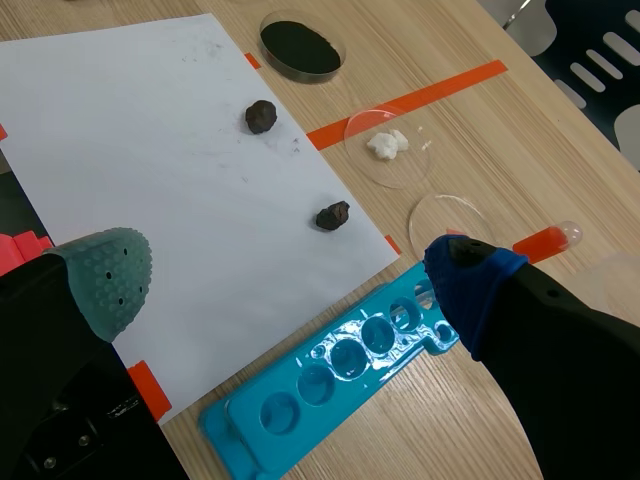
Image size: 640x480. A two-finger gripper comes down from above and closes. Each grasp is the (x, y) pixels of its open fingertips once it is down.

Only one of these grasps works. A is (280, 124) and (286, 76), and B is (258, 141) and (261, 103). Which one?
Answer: B

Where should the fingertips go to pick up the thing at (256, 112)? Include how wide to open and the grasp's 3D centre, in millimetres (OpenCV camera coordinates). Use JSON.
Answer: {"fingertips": [[249, 96], [272, 148]], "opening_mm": 57, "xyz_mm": [-57, -101, 338]}

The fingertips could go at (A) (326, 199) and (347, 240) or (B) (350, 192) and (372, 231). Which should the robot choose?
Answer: A

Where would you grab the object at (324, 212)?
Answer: [[323, 200], [338, 242]]

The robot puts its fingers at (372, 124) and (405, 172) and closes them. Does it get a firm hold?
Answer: Yes

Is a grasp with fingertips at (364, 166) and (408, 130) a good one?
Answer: Yes

